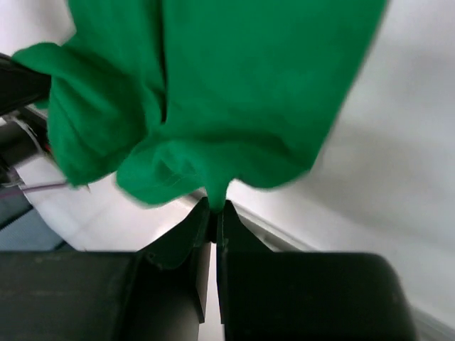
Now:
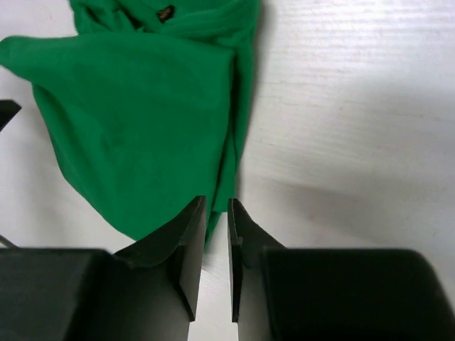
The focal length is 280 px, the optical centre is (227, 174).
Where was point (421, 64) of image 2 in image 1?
out of view
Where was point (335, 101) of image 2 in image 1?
out of view
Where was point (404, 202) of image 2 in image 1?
out of view
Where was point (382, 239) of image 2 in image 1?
out of view
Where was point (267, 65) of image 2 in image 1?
out of view
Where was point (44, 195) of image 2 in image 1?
out of view
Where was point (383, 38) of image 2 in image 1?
out of view
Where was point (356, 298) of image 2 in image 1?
on the gripper
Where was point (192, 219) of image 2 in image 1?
on the gripper
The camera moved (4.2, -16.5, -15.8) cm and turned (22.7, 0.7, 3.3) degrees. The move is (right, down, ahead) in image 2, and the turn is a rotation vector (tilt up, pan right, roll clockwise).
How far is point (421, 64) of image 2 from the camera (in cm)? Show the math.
Match in image 1: out of view, so can't triangulate
Estimated depth ~ 14.9 cm
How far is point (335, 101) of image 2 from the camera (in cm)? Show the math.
Match in image 1: out of view, so can't triangulate
Estimated depth ~ 17.8 cm
